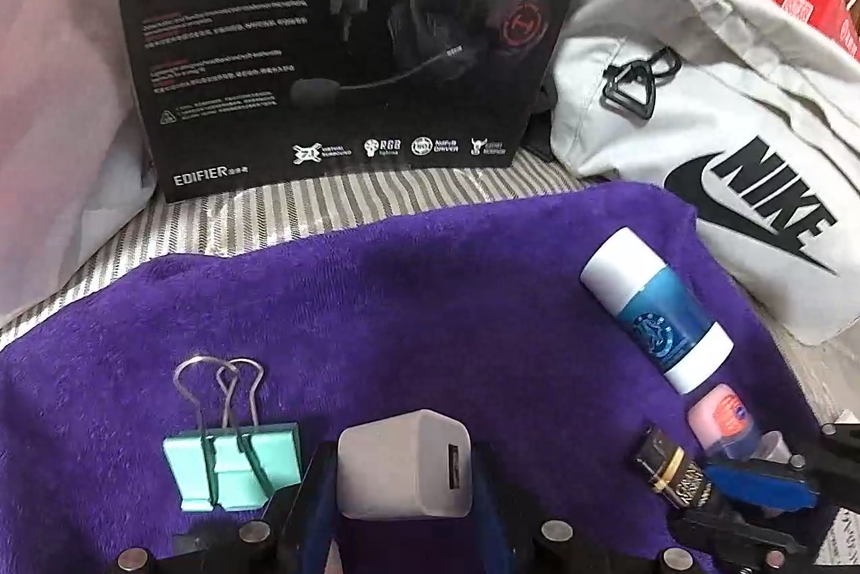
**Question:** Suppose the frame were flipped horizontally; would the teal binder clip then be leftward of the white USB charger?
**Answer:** No

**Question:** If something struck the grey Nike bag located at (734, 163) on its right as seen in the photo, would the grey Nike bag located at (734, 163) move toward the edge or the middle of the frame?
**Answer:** The middle

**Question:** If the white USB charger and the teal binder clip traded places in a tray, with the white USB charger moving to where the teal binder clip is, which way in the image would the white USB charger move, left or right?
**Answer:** Left

